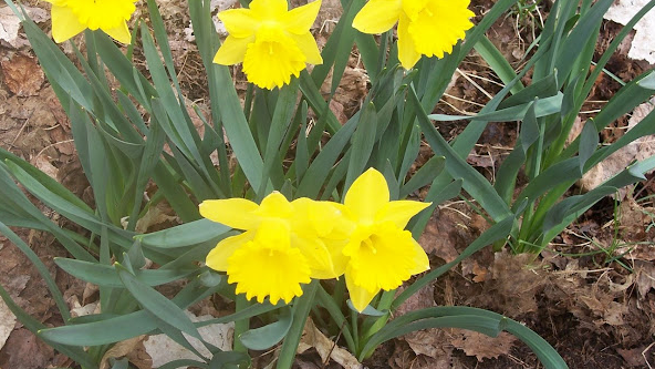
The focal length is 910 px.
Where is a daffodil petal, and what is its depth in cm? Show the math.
Position in the image: (231, 212)
Edges: (199, 207), (258, 218)
Apparent size = √((258 - 199)² + (218 - 207)²) = 60 px
Physical size ≈ 4.4 cm
Depth = focal length · physical size / apparent size = 910 · 4.4 / 60 = 66.7 cm
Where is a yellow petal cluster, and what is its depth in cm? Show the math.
Position in the image: (316, 242)
Edges: (208, 255), (414, 239)
Apparent size = √((414 - 208)² + (255 - 239)²) = 207 px
Physical size ≈ 15.4 cm
Depth = focal length · physical size / apparent size = 910 · 15.4 / 207 = 67.7 cm
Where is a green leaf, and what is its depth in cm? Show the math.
Position in the image: (184, 235)
Edges: (142, 242), (229, 228)
Apparent size = √((229 - 142)² + (242 - 228)²) = 88 px
Physical size ≈ 7.2 cm
Depth = focal length · physical size / apparent size = 910 · 7.2 / 88 = 74.5 cm
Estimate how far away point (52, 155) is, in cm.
102.8
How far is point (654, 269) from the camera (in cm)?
99.2
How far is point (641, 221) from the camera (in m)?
1.02
